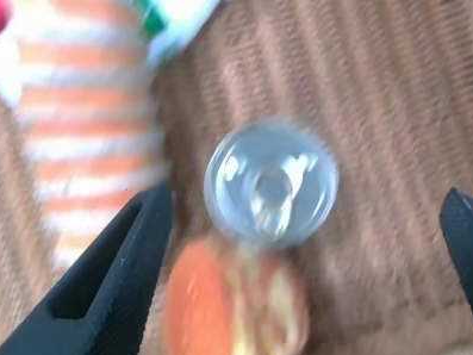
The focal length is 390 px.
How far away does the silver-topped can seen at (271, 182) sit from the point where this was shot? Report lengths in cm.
~19.3 cm.
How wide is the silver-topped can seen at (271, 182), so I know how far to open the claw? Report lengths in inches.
~2.6 in.
